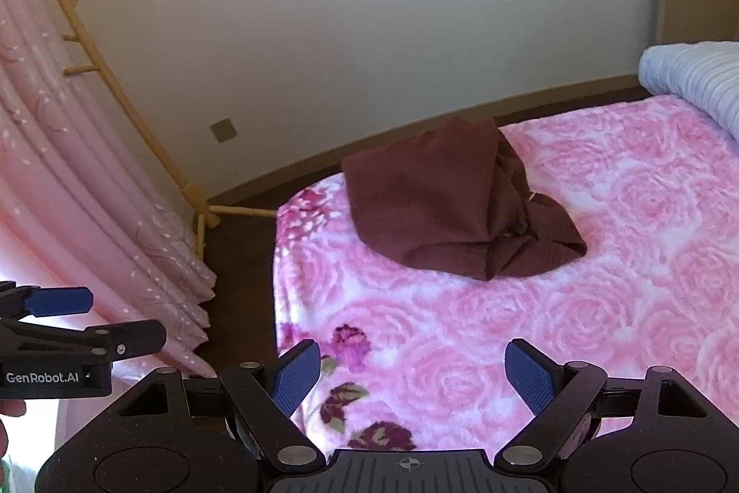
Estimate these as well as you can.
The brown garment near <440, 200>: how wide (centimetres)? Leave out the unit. 22.5
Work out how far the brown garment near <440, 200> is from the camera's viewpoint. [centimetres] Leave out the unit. 45.0
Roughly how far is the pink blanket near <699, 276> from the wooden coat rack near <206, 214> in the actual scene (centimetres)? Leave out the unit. 128.4
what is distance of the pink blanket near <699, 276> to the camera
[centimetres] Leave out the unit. 38.5
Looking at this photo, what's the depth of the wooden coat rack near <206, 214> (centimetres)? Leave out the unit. 112.3
